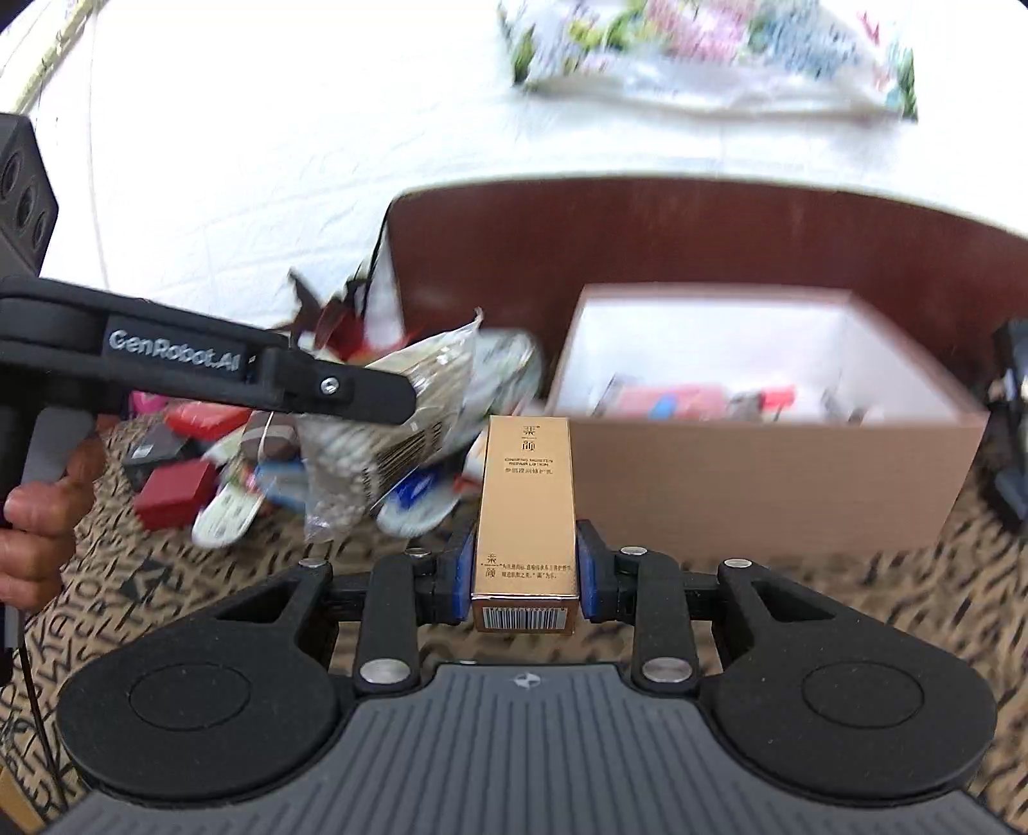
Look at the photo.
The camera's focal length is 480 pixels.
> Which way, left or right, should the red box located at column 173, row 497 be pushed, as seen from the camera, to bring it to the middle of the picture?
Right.
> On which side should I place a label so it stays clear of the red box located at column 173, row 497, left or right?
Right.
